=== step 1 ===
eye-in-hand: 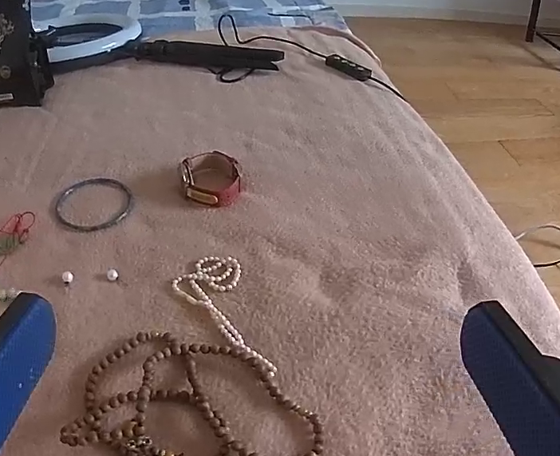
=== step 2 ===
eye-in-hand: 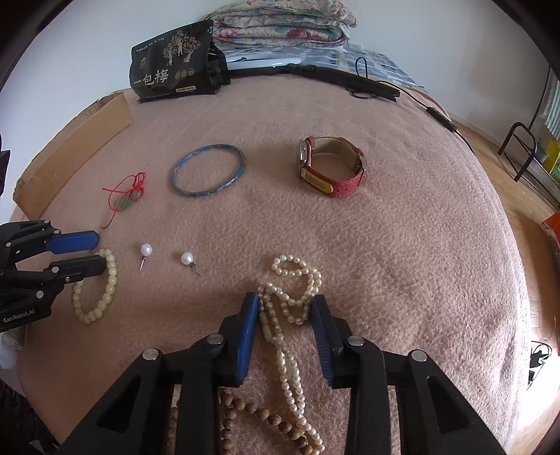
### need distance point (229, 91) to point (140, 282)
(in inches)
13

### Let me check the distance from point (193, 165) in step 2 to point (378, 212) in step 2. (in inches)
7

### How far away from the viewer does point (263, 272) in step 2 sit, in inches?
5

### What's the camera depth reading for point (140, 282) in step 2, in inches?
5

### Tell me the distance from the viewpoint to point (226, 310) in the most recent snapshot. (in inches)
5

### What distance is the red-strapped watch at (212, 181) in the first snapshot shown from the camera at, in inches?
18

